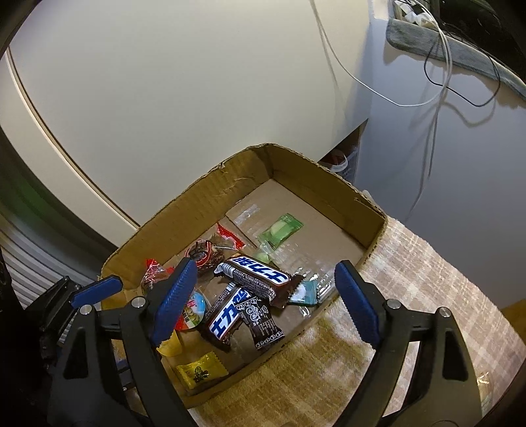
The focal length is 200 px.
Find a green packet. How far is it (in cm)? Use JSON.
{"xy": [287, 224], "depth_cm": 21.8}
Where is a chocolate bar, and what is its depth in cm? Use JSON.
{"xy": [269, 283], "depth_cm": 15.3}
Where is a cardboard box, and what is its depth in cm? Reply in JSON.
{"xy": [267, 181], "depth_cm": 26.4}
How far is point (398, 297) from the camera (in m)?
0.150
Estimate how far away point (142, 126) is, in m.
0.175
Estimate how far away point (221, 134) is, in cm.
25.4
